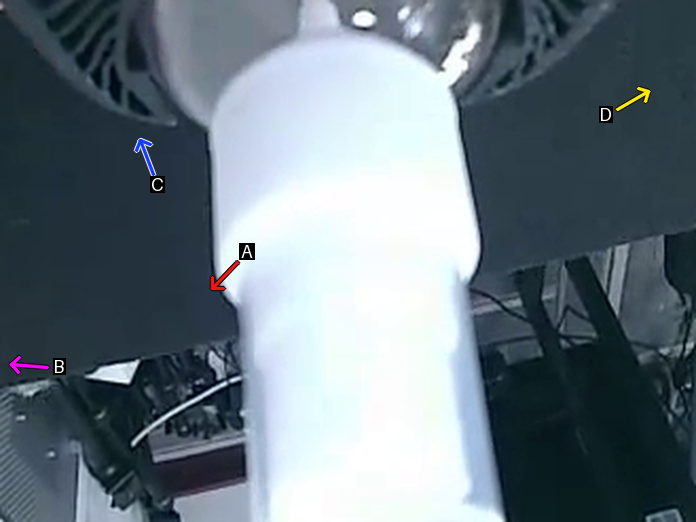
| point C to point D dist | 5.0 in |
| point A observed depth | 10.8 in |
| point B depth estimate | 11.1 in |
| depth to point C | 9.1 in |
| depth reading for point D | 9.8 in |
